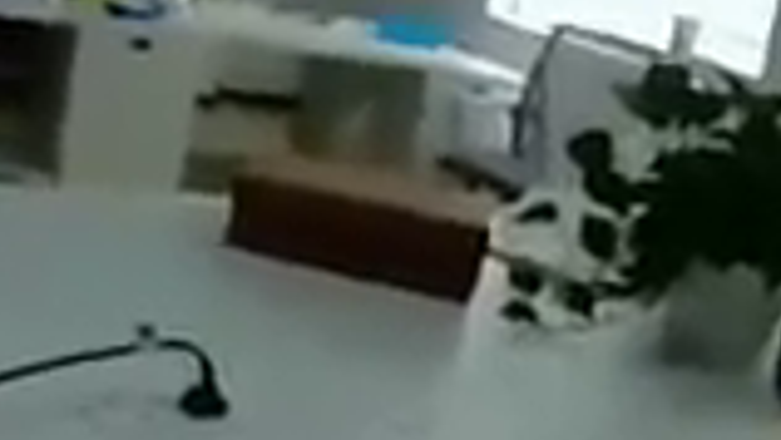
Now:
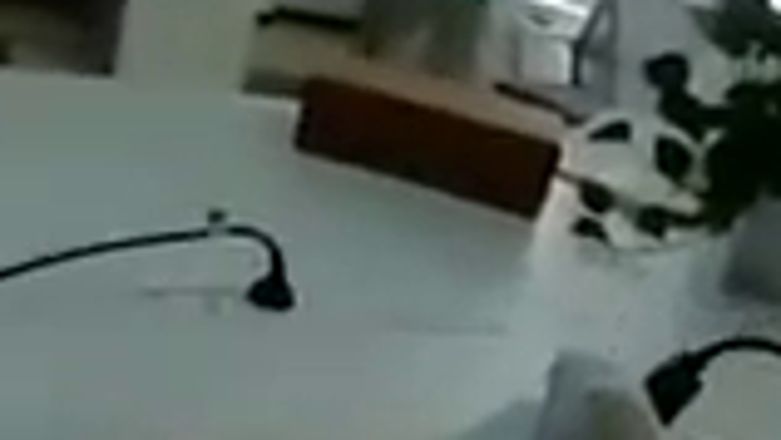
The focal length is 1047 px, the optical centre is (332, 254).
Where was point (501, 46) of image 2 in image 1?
[441, 119]
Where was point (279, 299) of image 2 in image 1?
[211, 406]
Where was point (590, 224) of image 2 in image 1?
[520, 306]
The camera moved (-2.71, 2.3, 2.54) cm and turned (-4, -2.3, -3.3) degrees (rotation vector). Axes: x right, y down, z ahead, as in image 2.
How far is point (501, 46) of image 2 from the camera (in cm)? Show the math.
Match in image 1: (441, 119)
Lens distortion: small
Without the rotation = (441, 119) rotated by (4, 2.3, 3.3) degrees = (495, 51)
Parallax in x = 495 - 501 = -6 px, too small to triangulate
Estimated depth ≈ 356.4 cm
